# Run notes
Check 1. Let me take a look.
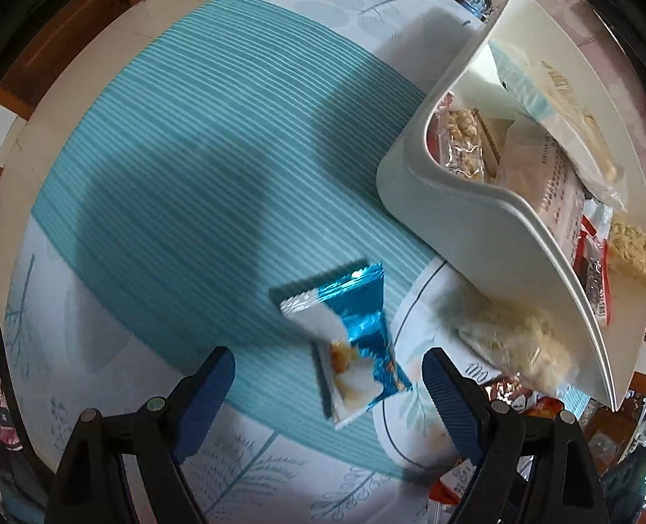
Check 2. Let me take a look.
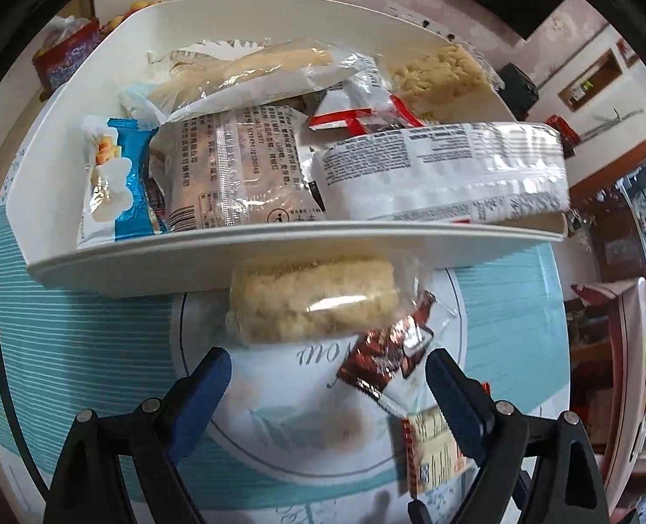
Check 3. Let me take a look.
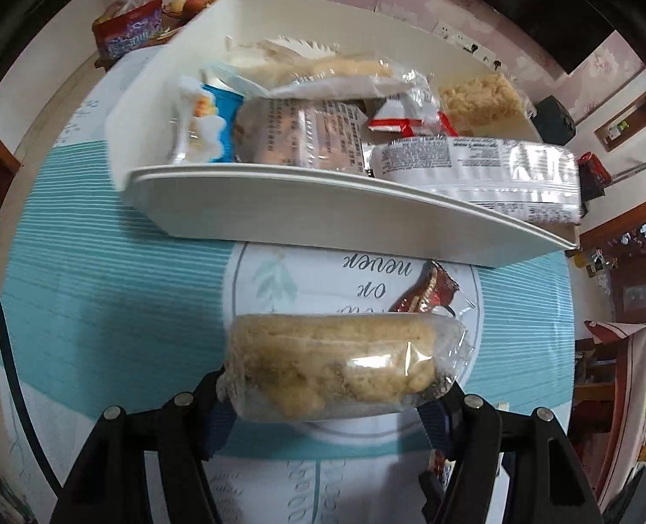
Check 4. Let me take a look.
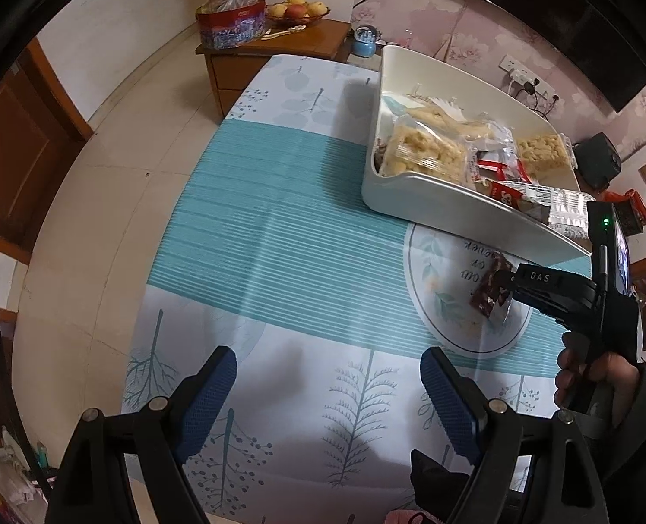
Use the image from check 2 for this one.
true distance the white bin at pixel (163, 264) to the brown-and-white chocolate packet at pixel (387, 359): 5 in.
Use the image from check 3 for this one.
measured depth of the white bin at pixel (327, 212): 5 in.
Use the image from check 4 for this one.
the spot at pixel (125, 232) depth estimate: 36 in.
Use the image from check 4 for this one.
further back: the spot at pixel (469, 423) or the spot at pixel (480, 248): The spot at pixel (480, 248).
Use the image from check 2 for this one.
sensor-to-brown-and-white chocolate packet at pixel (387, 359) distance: 6 in.
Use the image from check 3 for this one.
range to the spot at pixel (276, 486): 5 in.
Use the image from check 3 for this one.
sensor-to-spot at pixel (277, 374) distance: 3 in.
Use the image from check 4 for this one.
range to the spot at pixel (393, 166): 8 in.
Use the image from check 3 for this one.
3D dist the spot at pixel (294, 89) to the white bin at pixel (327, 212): 4 in.
